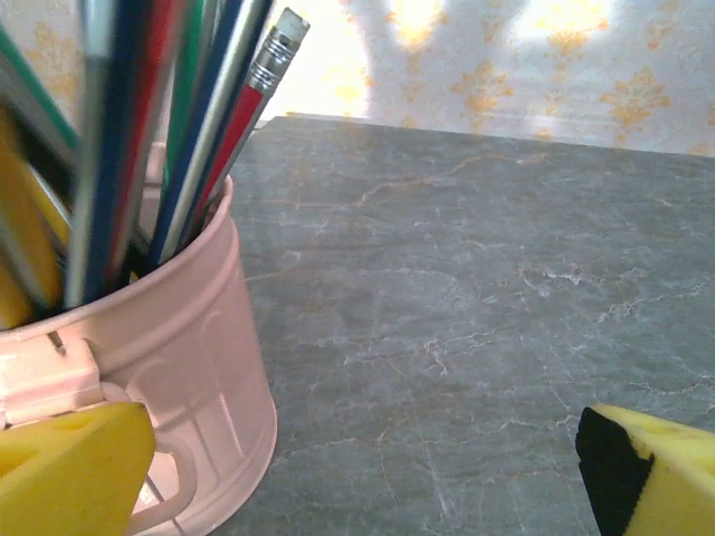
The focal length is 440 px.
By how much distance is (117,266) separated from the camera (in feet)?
0.298

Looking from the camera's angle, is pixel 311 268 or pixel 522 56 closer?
pixel 311 268

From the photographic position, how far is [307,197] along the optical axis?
1.159 feet

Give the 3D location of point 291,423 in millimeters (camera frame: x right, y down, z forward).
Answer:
(-27, 69, 194)

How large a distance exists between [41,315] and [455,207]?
0.951ft

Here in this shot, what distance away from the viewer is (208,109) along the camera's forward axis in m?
0.094

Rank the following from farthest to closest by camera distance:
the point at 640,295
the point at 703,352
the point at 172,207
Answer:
the point at 640,295 → the point at 703,352 → the point at 172,207

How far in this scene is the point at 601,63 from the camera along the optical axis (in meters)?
0.404

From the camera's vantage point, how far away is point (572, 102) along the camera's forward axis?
16.93 inches

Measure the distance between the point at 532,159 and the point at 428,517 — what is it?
1.102 ft

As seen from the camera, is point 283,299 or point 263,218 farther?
point 263,218

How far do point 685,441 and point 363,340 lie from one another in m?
0.169

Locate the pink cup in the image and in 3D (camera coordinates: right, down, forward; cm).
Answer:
[179, 357], at (-4.2, 2.1, 10.5)

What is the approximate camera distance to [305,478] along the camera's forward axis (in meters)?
0.175

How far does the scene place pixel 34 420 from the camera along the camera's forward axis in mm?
91

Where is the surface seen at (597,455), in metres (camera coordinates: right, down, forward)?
(0.047, 0.036, 0.083)

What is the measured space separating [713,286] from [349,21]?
38.9 cm

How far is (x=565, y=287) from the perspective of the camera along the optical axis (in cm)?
26.1
